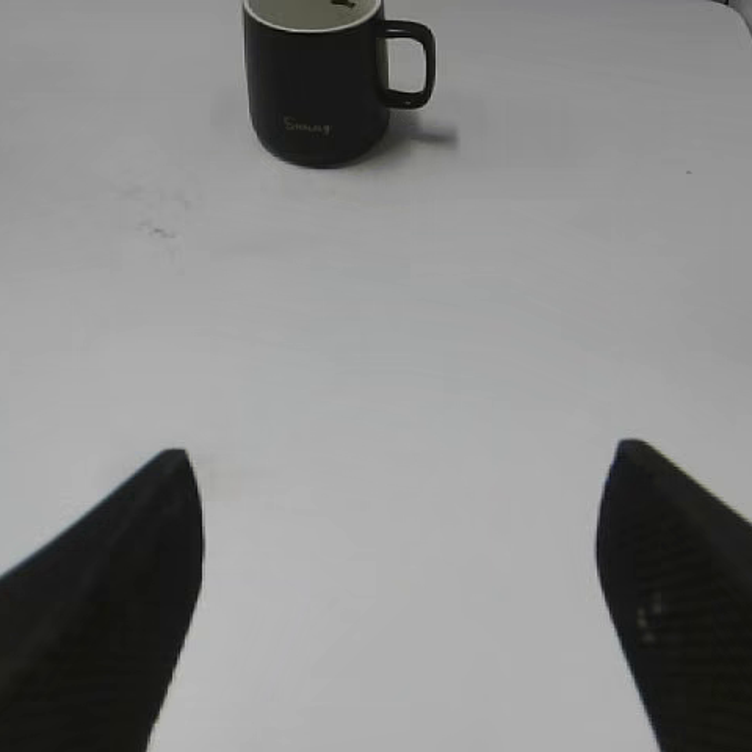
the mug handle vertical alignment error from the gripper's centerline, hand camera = up 0.055 metres
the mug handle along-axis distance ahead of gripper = 0.382 metres
